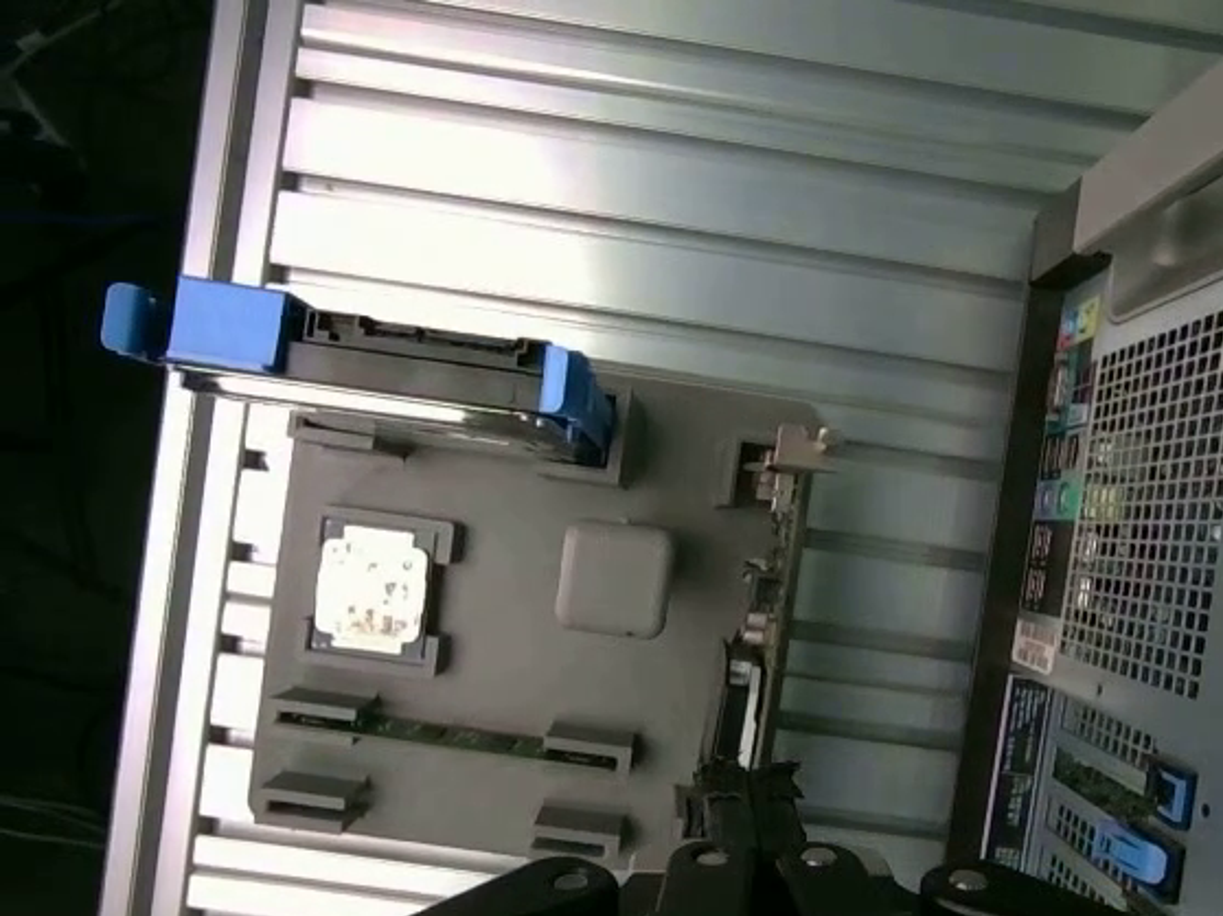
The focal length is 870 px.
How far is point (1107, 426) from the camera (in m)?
0.305
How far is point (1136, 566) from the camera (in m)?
0.273
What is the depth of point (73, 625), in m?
1.221
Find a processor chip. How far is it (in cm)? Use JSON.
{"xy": [373, 575], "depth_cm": 35.0}
